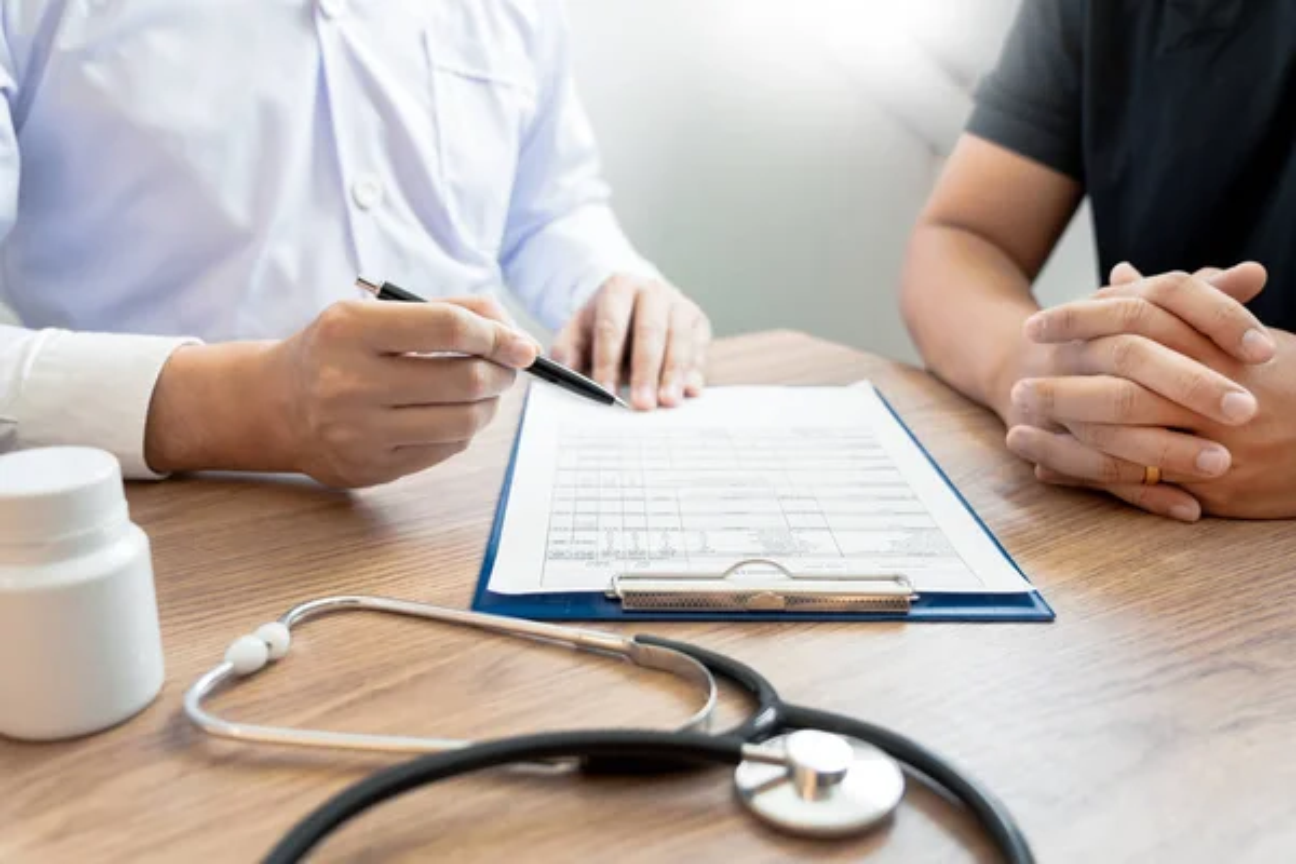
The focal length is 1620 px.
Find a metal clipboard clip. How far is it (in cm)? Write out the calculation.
Location: (763, 590)
Edges: (608, 590), (916, 597)
Size in pixels = √((916 − 608)² + (597 − 590)²) = 308 px
True size ≈ 11.6 cm
Distance from the camera = focal length × true size ÷ size in pixels = 1620 × 11.6 ÷ 308 = 61.0 cm
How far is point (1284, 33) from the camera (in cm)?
91.1
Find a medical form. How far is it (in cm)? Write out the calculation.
Location: (735, 493)
Edges: (510, 484), (973, 515)
Size in pixels = √((973 − 510)² + (515 − 484)²) = 464 px
True size ≈ 20.2 cm
Distance from the camera = focal length × true size ÷ size in pixels = 1620 × 20.2 ÷ 464 = 70.5 cm
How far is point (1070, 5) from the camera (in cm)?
100.0
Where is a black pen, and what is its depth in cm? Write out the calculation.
Location: (534, 368)
Edges: (359, 277), (627, 407)
Size in pixels = √((627 − 359)² + (407 − 277)²) = 298 px
True size ≈ 13.7 cm
Distance from the camera = focal length × true size ÷ size in pixels = 1620 × 13.7 ÷ 298 = 74.5 cm
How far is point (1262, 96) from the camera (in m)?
0.928
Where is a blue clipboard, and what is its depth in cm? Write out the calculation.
Location: (616, 612)
Edges: (478, 582), (1053, 612)
Size in pixels = √((1053 − 478)² + (612 − 582)²) = 576 px
True size ≈ 21.7 cm
Distance from the camera = focal length × true size ÷ size in pixels = 1620 × 21.7 ÷ 576 = 61.0 cm
